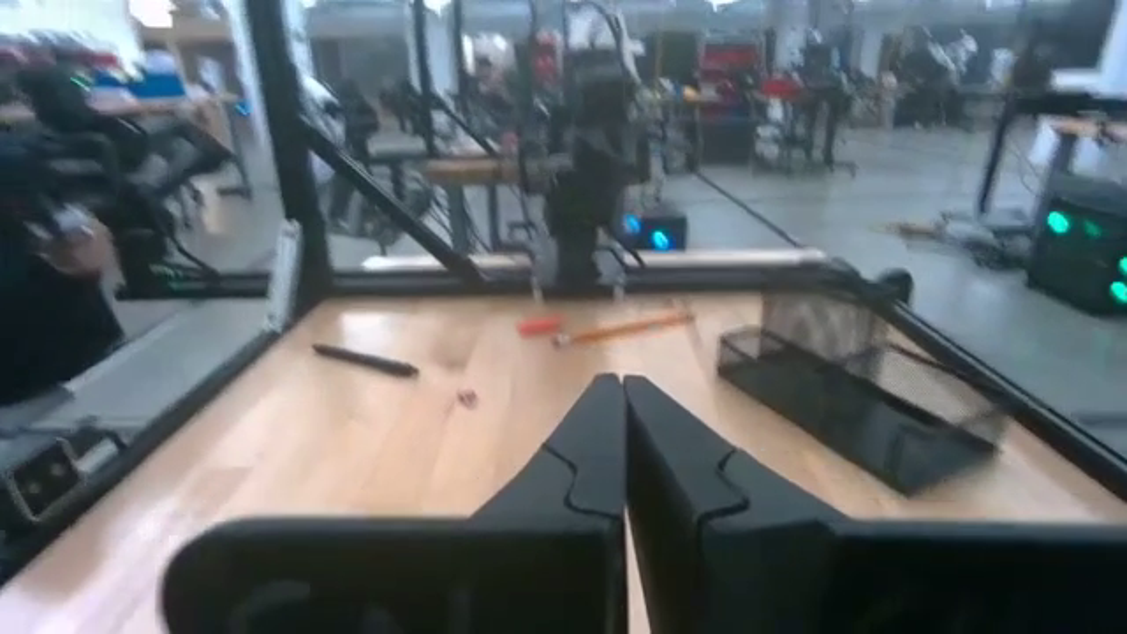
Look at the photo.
Which image direction, right or left, takes a centred tool toward the organizer @ (870, 405)?
[A] right
[B] left
[A] right
Suppose you trimmed away the right half of the picture. Would most of the organizer @ (870, 405) remain?
[A] yes
[B] no
[B] no
